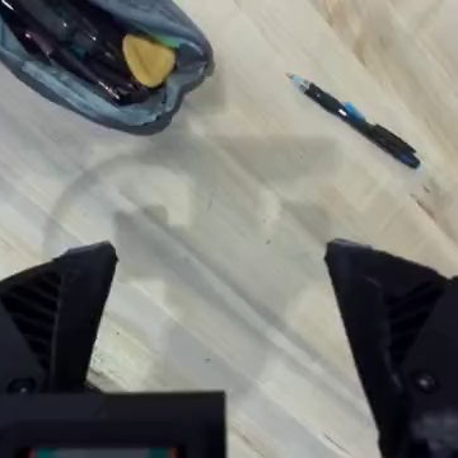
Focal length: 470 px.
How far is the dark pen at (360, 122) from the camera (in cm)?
43.1
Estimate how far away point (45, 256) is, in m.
0.404
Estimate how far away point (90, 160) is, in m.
0.393
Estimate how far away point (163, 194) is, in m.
0.406
